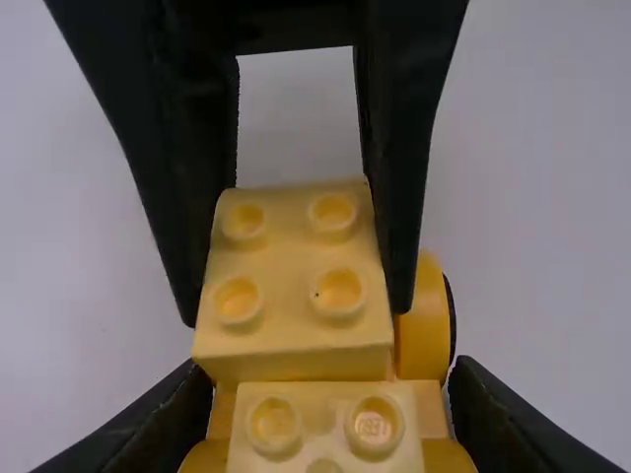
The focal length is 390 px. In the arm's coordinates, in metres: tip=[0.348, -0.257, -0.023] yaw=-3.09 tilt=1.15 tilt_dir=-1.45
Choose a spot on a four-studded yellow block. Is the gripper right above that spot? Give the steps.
Four-studded yellow block: at (292, 267)
Going straight down, the gripper lands at: (325, 379)
Offset right in the image ≈ 0.000 m
Offset up in the image ≈ 0.010 m
Image right, in the arm's axes = (cos(yaw), sin(yaw)) = (cos(-3.09), sin(-3.09)) = (-0.999, -0.052)
Image up, in the arm's axes = (-sin(yaw), cos(yaw)) = (0.052, -0.999)
Move = offset right × image right + offset up × image up = 0.000 × (-0.999, -0.052) + 0.010 × (0.052, -0.999) = (0.001, -0.010) m
Goal = tip + move = (0.348, -0.257) + (0.001, -0.010) = (0.349, -0.267) m
Distance to move = √(0.001² + (-0.010)²) = 0.010 m
Lined up (within 0.02 m)? 0.010 < 0.02, so yes
